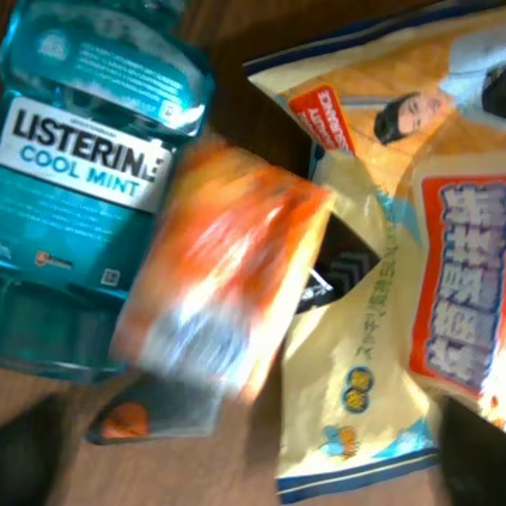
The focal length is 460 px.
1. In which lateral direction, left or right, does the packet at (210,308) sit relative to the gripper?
left
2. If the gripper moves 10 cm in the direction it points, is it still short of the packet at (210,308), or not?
no
